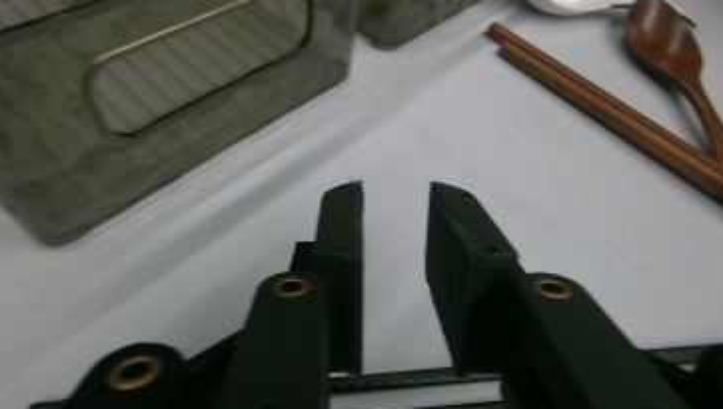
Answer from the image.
[request] If you stretched a string from the spot at pixel x=372, y=114 straight to the spot at pixel x=590, y=286, how long would it be? In cm, please.
[reply] The distance from the spot at pixel x=372, y=114 to the spot at pixel x=590, y=286 is 11.7 centimeters.
[request] The spot at pixel x=434, y=84 from the spot at pixel x=612, y=68, distance? In cm, please.
[reply] The real-world distance between the spot at pixel x=434, y=84 and the spot at pixel x=612, y=68 is approximately 11.2 centimeters.
[request] Report the depth difference of the spot at pixel x=674, y=106 with respect to the spot at pixel x=192, y=376. In cm, please.
[reply] The depth of the spot at pixel x=674, y=106 exceeds that of the spot at pixel x=192, y=376 by 17.4 centimeters.
[request] Camera distance of the spot at pixel x=372, y=114? In cm, please.
[reply] The spot at pixel x=372, y=114 lies at roughly 20.6 centimeters from the camera.
